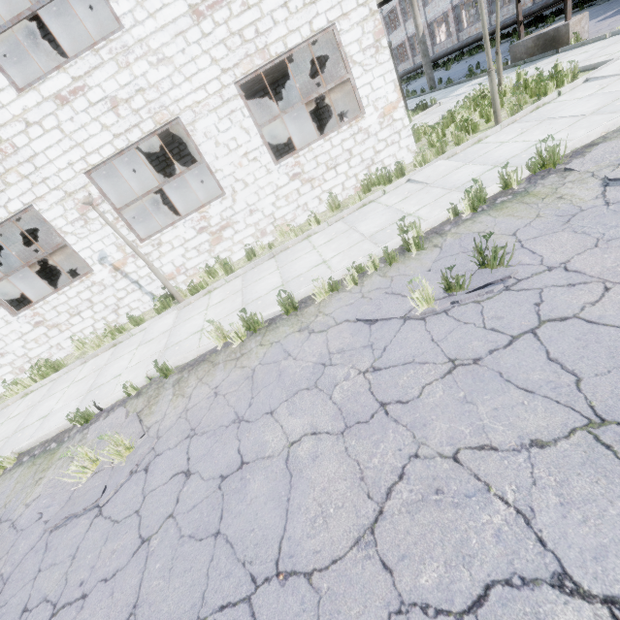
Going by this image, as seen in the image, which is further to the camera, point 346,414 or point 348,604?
point 346,414

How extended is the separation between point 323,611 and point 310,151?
30.8ft

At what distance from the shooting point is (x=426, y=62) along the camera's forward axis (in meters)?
19.9

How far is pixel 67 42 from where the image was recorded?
13535mm

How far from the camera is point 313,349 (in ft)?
14.1

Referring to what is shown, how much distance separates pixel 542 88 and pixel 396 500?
1115cm

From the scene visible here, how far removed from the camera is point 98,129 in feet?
25.3

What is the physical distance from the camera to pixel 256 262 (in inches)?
327

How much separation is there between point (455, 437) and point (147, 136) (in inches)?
371

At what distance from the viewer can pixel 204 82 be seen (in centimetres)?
769

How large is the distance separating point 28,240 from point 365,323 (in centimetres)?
2041

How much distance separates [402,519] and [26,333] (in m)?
12.0

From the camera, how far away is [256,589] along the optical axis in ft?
7.59

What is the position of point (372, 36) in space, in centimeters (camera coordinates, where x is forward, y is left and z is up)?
(791, -158, 697)

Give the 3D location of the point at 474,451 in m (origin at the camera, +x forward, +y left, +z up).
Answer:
(2.37, -1.26, -1.08)

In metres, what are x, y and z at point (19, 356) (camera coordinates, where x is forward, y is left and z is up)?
(9.87, 9.20, -1.48)

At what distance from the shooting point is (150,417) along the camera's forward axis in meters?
4.86

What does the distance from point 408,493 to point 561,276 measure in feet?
9.15

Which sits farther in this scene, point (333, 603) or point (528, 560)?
point (333, 603)

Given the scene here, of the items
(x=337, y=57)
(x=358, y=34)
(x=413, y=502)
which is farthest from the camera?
(x=337, y=57)

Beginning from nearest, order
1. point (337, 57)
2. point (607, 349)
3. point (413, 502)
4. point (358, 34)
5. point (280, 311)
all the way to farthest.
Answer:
point (413, 502)
point (607, 349)
point (280, 311)
point (358, 34)
point (337, 57)

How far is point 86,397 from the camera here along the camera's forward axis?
669 centimetres

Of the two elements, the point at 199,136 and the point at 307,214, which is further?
the point at 307,214
